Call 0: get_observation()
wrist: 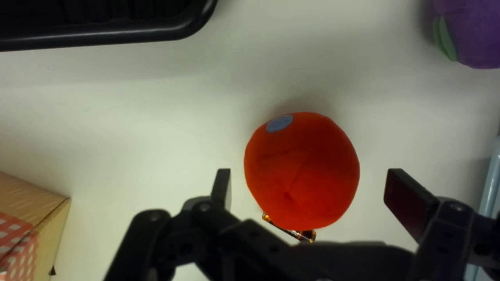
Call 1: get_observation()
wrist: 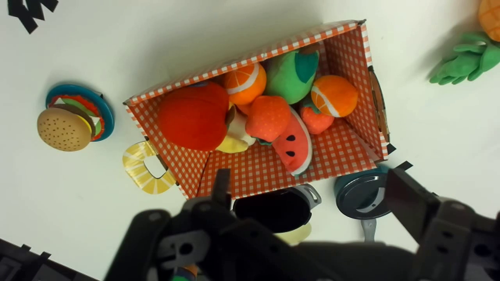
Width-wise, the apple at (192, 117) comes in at 0.07 meters.
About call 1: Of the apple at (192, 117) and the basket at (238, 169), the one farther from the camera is the basket.
